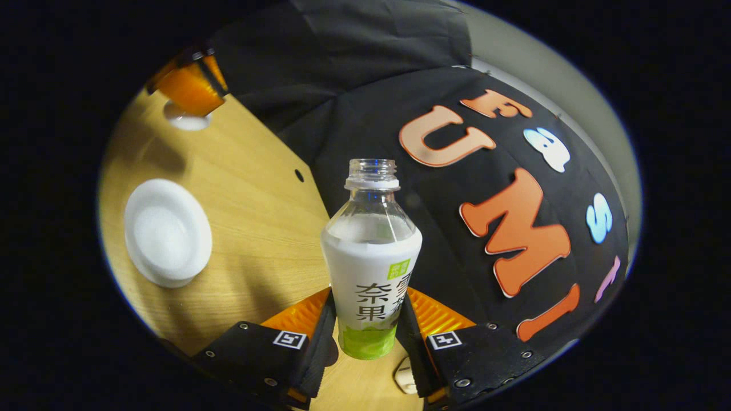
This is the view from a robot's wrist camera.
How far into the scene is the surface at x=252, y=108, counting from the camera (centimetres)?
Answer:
Roughly 61.8 cm.
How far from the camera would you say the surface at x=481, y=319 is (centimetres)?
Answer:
Roughly 36.6 cm.
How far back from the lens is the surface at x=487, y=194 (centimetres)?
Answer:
Roughly 48.3 cm.
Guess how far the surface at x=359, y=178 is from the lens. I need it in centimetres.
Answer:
Roughly 9.4 cm.
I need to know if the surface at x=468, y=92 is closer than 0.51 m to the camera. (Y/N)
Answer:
N.
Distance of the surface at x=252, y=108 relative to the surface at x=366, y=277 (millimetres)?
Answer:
Roughly 965 mm.
